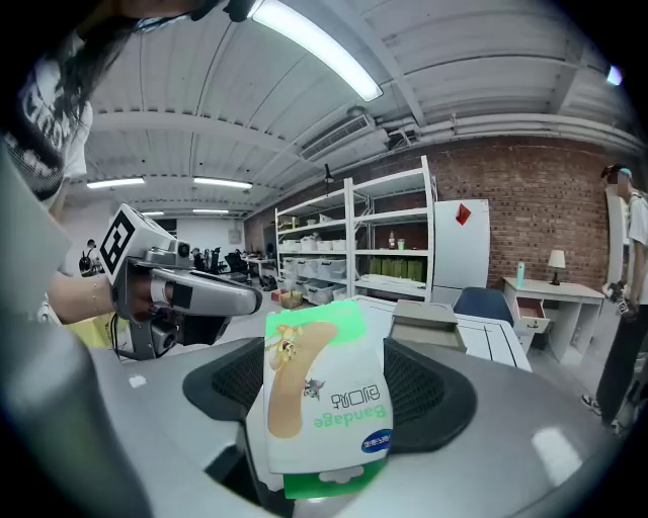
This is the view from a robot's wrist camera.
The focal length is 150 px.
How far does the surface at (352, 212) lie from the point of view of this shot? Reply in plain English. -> From the viewpoint of this photo, the surface at (352, 212) is 76.4 inches away.
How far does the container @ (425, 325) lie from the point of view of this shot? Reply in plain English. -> From the viewpoint of this photo, the container @ (425, 325) is 19.1 inches away.
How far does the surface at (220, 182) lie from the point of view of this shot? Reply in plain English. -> From the viewpoint of this photo, the surface at (220, 182) is 100.8 inches away.
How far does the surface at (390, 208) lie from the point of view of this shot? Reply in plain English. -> From the viewpoint of this photo, the surface at (390, 208) is 85.3 inches away.
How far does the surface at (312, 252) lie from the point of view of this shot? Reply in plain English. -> From the viewpoint of this photo, the surface at (312, 252) is 100.6 inches away.
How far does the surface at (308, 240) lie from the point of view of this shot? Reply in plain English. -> From the viewpoint of this photo, the surface at (308, 240) is 104.1 inches away.
